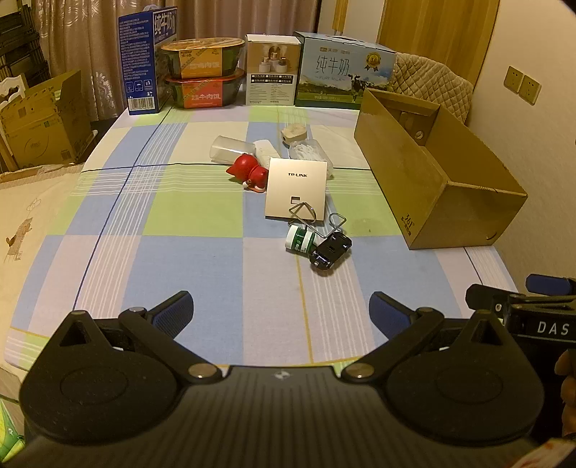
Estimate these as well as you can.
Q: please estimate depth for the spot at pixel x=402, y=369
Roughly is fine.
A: 2 inches.
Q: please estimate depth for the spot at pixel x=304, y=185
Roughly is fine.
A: 15 inches.
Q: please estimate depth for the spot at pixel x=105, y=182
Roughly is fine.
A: 16 inches.
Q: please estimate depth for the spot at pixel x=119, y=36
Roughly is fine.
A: 16 inches.
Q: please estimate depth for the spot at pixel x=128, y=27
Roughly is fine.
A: 16 inches.
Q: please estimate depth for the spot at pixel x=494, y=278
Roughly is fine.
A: 13 inches.
